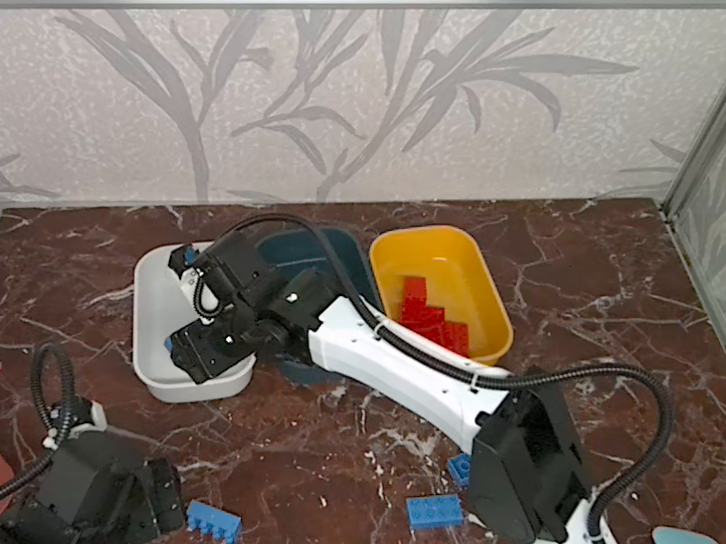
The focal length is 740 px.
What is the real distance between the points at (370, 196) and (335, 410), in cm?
41.6
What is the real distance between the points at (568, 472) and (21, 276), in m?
0.855
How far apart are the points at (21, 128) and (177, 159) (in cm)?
24.4
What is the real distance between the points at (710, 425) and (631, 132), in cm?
46.7
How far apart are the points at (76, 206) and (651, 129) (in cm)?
94.0
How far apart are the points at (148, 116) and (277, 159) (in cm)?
21.7
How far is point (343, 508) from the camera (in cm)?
90.9
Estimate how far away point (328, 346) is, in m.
0.660
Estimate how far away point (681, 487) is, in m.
0.924
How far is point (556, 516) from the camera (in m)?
0.596
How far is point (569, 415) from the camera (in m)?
0.604
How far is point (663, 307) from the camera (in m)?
1.104
